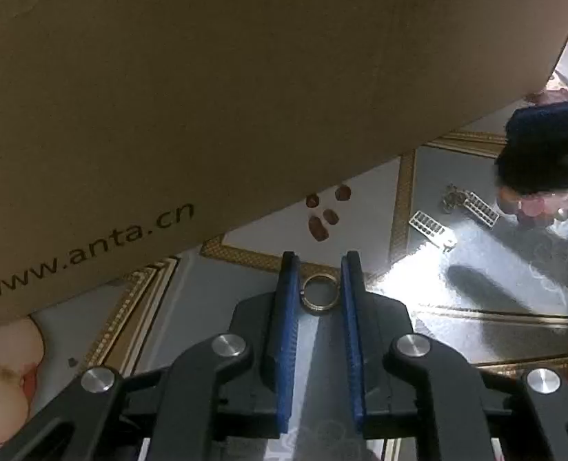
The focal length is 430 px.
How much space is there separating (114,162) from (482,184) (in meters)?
0.133

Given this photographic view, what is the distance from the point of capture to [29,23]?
0.189 feet

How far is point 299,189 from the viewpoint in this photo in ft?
0.472

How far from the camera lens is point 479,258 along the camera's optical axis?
0.136 metres

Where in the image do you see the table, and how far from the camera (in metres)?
(525, 296), 0.127 metres

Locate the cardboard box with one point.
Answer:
(180, 48)

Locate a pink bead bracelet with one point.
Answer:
(546,205)

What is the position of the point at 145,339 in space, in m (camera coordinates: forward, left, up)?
(0.121, 0.042, -0.034)

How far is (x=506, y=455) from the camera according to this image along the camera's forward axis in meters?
0.068

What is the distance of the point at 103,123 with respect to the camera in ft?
0.276

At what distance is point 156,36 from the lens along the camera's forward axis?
7.4 cm

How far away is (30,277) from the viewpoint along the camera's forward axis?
0.358ft

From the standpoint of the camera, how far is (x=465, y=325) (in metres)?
0.122

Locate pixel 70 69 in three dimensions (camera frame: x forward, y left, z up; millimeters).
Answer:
(70, 42, 29)

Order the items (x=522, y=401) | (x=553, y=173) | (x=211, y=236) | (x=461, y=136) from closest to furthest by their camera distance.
(x=522, y=401)
(x=553, y=173)
(x=211, y=236)
(x=461, y=136)

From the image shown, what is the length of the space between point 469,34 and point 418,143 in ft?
0.169

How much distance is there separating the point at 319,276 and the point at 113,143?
7.5cm

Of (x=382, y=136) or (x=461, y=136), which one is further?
(x=461, y=136)

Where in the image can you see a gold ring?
[320, 294]

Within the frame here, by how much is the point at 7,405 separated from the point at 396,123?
16.4cm

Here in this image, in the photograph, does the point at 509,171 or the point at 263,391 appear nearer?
the point at 263,391
